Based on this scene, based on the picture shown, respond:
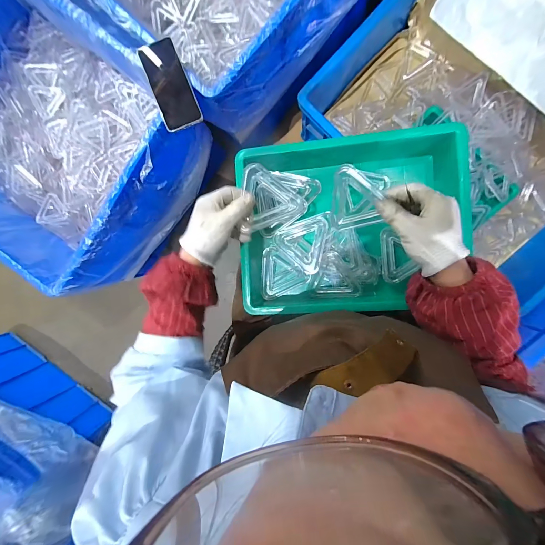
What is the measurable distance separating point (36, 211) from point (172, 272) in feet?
2.590

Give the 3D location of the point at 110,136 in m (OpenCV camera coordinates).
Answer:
(-0.439, -0.368, 0.749)

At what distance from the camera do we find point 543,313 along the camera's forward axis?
2.038ft

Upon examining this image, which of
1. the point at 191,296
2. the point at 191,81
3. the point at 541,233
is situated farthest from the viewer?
the point at 541,233

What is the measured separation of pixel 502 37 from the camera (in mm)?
654

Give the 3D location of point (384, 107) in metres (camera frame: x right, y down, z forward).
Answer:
(0.355, -0.520, 0.854)

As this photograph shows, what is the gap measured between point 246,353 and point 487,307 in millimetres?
265

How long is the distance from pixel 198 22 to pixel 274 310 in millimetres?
816

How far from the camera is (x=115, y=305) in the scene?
1.162m

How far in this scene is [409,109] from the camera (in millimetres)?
829

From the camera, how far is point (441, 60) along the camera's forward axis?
0.825 metres

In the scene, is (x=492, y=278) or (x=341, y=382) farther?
(x=492, y=278)

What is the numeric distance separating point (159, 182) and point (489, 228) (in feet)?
3.225

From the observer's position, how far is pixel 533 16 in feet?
1.981

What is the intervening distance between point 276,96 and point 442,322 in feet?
2.334

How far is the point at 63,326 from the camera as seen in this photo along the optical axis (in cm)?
108.5

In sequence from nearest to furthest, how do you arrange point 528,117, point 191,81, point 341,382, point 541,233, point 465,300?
point 341,382 → point 465,300 → point 191,81 → point 528,117 → point 541,233

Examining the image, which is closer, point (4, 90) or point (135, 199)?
point (135, 199)

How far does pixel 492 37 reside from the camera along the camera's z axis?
66.6cm

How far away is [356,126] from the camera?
872mm

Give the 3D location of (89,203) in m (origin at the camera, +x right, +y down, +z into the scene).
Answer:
(-0.524, -0.196, 0.791)

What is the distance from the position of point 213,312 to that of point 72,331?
651mm

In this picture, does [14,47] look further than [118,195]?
Yes
